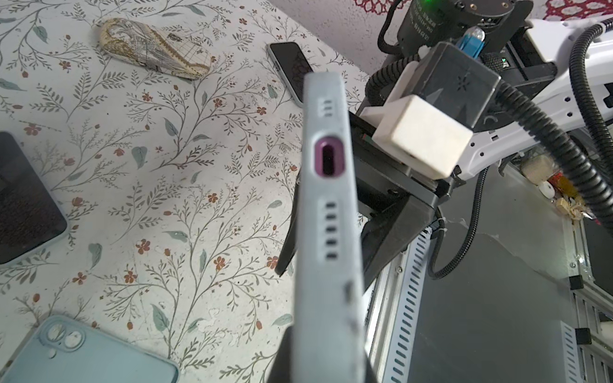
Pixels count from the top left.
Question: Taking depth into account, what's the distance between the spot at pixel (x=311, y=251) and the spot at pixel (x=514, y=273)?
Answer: Roughly 71.4 cm

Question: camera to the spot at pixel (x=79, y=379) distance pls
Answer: Roughly 34.7 cm

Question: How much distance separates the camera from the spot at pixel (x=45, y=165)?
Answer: Roughly 40.5 cm

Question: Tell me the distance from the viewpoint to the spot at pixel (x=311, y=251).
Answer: Roughly 6.9 cm

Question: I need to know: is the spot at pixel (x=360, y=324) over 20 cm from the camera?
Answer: Nope

